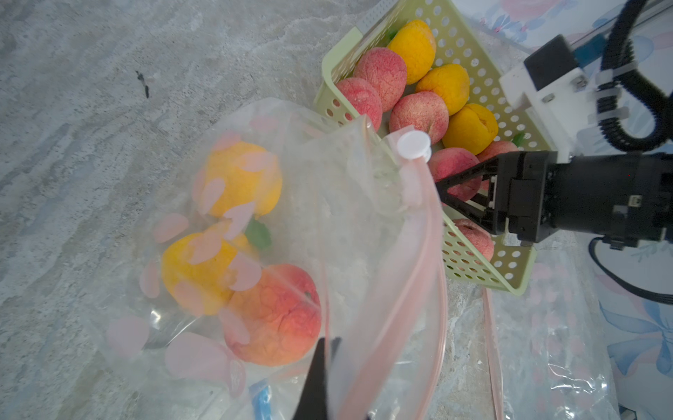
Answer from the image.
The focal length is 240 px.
Point column 573, row 139 has a depth from the camera of 187 mm.
Relative to point column 143, row 133, point column 521, row 348 is further back by 160 mm.
From the viewpoint of this photo, point column 147, row 294 is 186 mm away.
In the real scene, point column 543, row 278 and point column 581, row 74 are separated by 361 mm, point to point.
The distance from the camera to point column 85, row 331 is 170 mm.
Going straight from point column 573, row 139 to point column 143, row 133 covers 353 mm.
The estimated distance from point column 147, row 294 to point column 85, row 331 is 41 mm.
